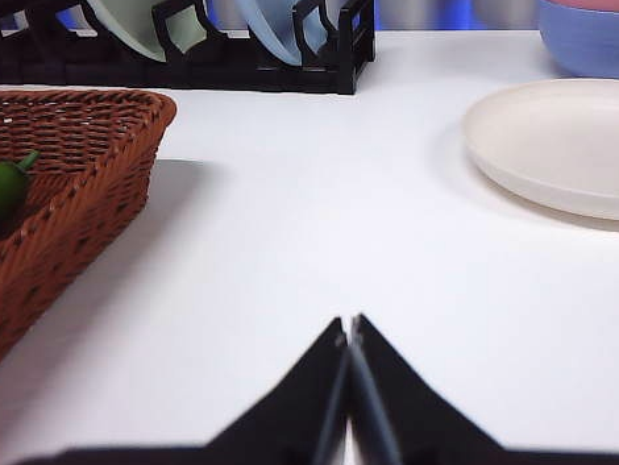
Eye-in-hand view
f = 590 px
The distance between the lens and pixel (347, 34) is 54.7 cm.
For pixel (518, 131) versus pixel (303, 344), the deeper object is pixel (518, 131).
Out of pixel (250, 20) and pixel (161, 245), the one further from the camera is pixel (250, 20).
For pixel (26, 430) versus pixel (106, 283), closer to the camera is pixel (26, 430).
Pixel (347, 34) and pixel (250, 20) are 8.9 cm apart.
